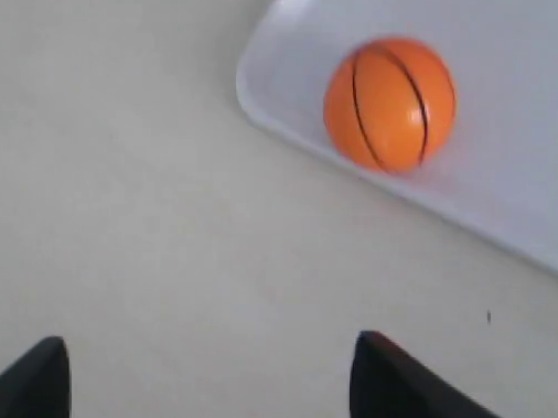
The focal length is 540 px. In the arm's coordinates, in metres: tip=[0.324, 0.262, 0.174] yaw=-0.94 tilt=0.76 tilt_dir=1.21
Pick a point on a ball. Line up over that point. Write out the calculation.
Ball: pixel (389, 104)
Going straight down, the gripper lands at: (362, 375)
Error right in the picture ~ 0.029 m
Error up in the picture ~ 0.114 m
Picture right, in the arm's axes = (cos(yaw), sin(yaw)) = (cos(-0.94), sin(-0.94)) = (0.590, -0.808)
Picture up, in the arm's axes = (-sin(yaw), cos(yaw)) = (0.808, 0.590)
Move = error right * picture right + error up * picture up = 0.029 * (0.590, -0.808) + 0.114 * (0.808, 0.590) = (0.109, 0.044) m
Target = tip + move = (0.324, 0.262) + (0.109, 0.044) = (0.433, 0.306) m
Length of the move = sqrt(0.109**2 + 0.044**2) = 0.118 m
Already lined up (within 0.02 m)? 0.118 >= 0.02, so no
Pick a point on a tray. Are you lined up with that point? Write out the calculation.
Tray: pixel (511, 164)
Going straight down, the gripper lands at: (362, 375)
Error right in the picture ~ 0.076 m
Error up in the picture ~ 0.099 m
Picture right, in the arm's axes = (cos(yaw), sin(yaw)) = (cos(-0.94), sin(-0.94)) = (0.590, -0.808)
Picture up, in the arm's axes = (-sin(yaw), cos(yaw)) = (0.808, 0.590)
Move = error right * picture right + error up * picture up = 0.076 * (0.590, -0.808) + 0.099 * (0.808, 0.590) = (0.125, -0.003) m
Target = tip + move = (0.324, 0.262) + (0.125, -0.003) = (0.449, 0.259) m
Length of the move = sqrt(0.125**2 + (-0.003)**2) = 0.125 m
Lined up (within 0.02 m)? 0.125 >= 0.02, so no
